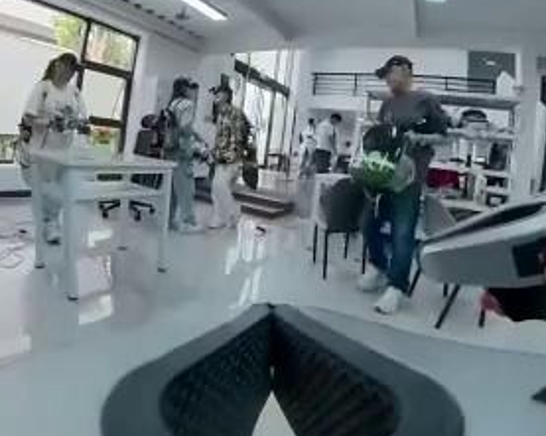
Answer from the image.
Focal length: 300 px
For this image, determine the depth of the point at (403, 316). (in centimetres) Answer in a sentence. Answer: The range from the camera to the point at (403, 316) is 192 cm.
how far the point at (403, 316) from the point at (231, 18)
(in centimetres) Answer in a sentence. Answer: The straight-line distance between the point at (403, 316) and the point at (231, 18) is 436 cm.
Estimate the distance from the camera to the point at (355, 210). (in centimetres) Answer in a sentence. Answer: The point at (355, 210) sits 229 cm from the camera.
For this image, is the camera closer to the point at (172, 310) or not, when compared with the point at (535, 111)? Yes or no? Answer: yes
